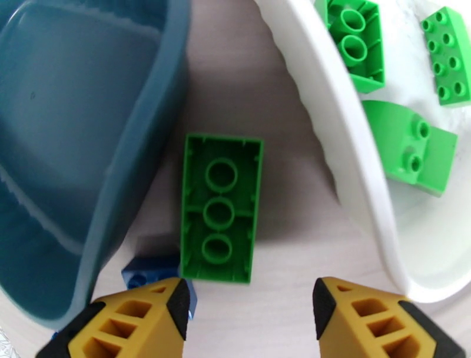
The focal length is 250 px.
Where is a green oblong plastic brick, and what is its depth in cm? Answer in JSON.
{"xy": [221, 165], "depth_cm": 9.8}
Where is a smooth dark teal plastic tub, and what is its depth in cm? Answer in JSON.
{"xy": [93, 75], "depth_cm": 10.8}
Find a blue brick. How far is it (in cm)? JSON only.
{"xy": [143, 271], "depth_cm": 10.1}
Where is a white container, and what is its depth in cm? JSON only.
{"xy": [434, 245], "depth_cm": 8.9}
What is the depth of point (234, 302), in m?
0.124
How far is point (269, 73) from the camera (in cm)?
11.5
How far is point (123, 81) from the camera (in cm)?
10.9
